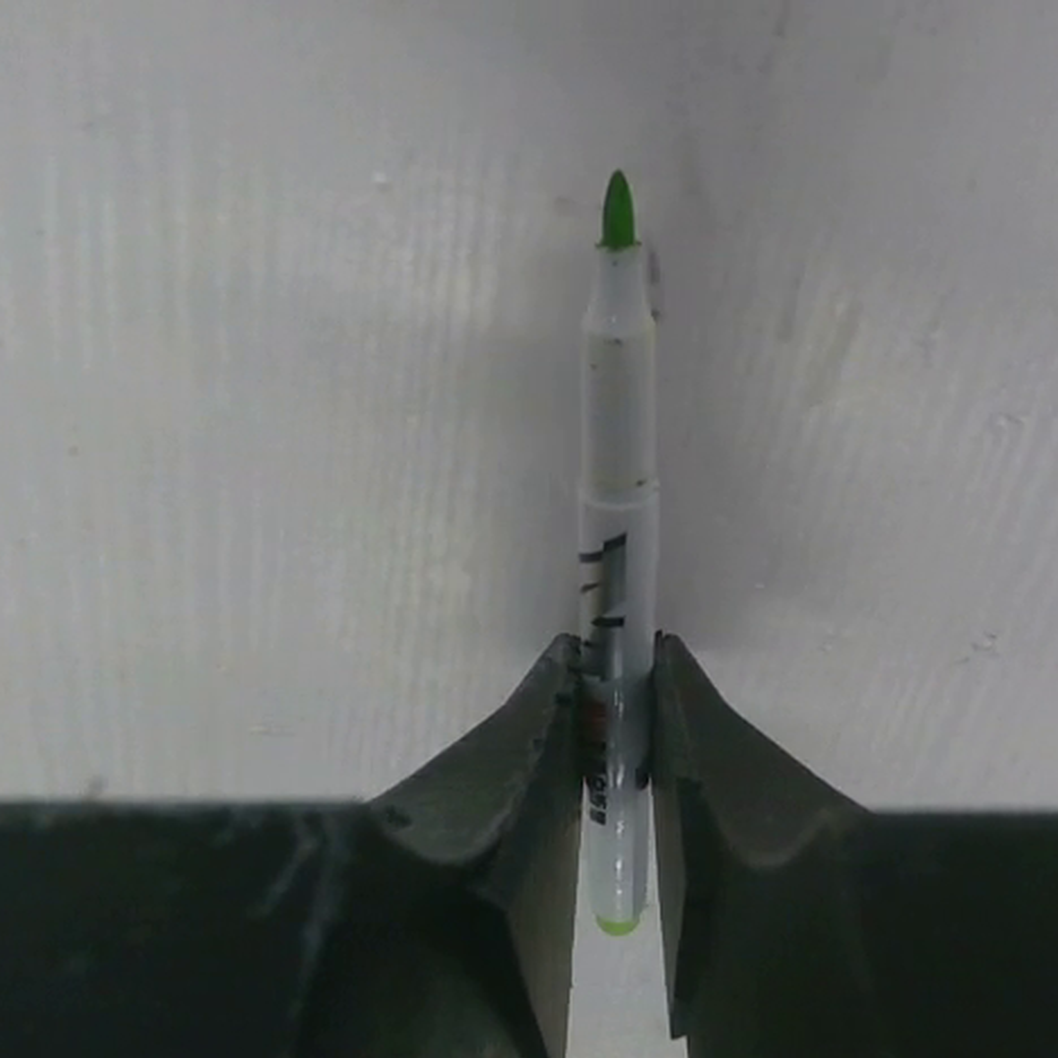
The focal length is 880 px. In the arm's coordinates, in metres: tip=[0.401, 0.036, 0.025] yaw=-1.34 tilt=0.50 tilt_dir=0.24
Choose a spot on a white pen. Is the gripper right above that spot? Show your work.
White pen: at (616, 480)
Going straight down, the gripper lands at: (619, 653)
Offset right in the image ≈ 0.000 m
Offset up in the image ≈ 0.033 m
Image right, in the arm's axes = (cos(yaw), sin(yaw)) = (cos(-1.34), sin(-1.34)) = (0.229, -0.973)
Image up, in the arm's axes = (-sin(yaw), cos(yaw)) = (0.973, 0.229)
Move = offset right · image right + offset up · image up = 0.000 · (0.229, -0.973) + 0.033 · (0.973, 0.229) = (0.032, 0.008) m
Target = tip + move = (0.401, 0.036) + (0.032, 0.008) = (0.433, 0.044) m
Length of the move = √(0.032² + 0.008²) = 0.033 m
Lined up (within 0.02 m)? 0.033 ≥ 0.02, so no
